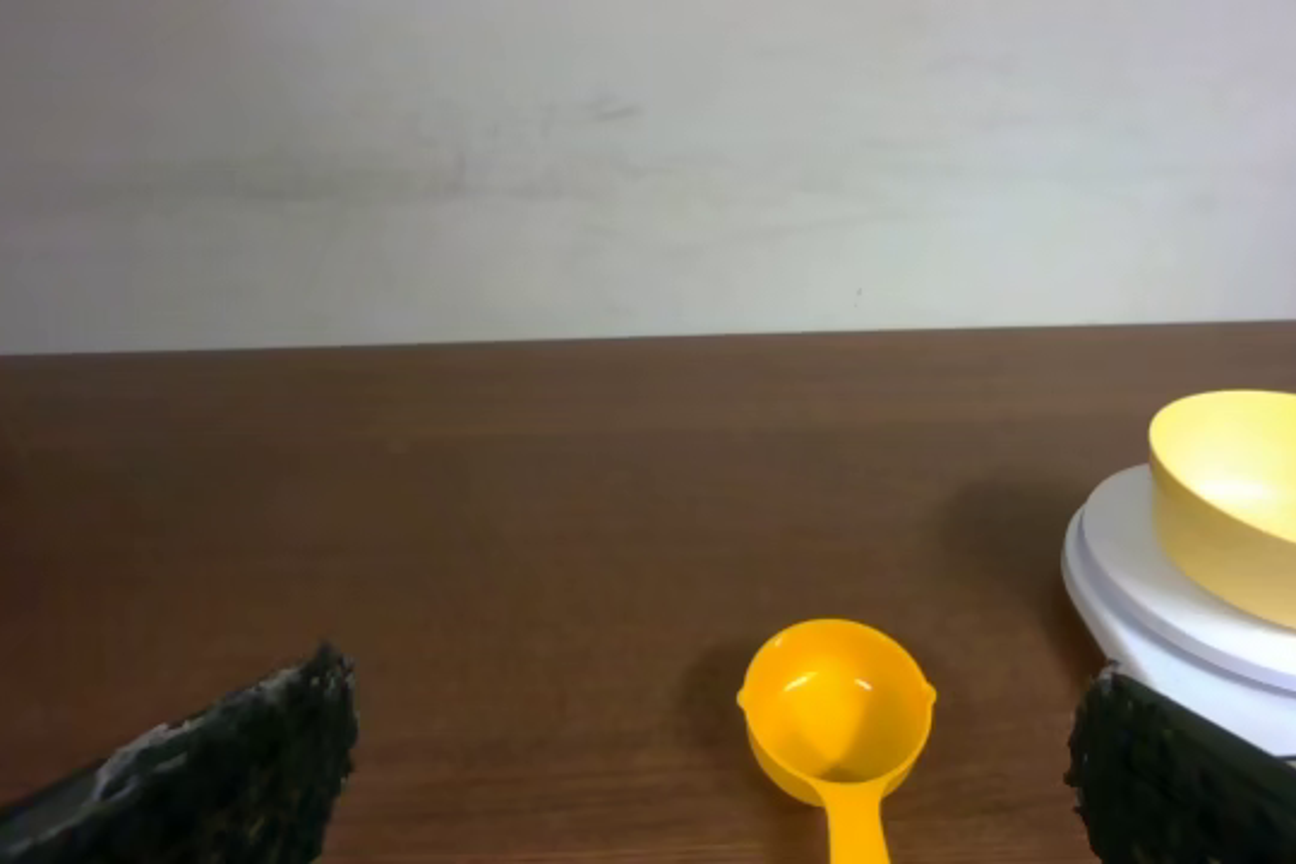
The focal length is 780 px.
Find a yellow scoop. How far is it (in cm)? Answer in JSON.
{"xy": [838, 694], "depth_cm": 29.1}
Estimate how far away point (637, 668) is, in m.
0.32
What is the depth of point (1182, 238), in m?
0.60
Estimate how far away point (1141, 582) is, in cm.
31.2
